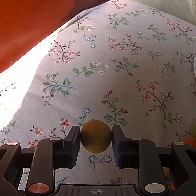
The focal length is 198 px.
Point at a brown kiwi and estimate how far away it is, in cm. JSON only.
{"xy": [96, 136], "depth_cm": 13.6}
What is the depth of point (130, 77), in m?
0.28
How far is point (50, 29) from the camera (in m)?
0.34
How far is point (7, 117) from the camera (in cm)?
21.7
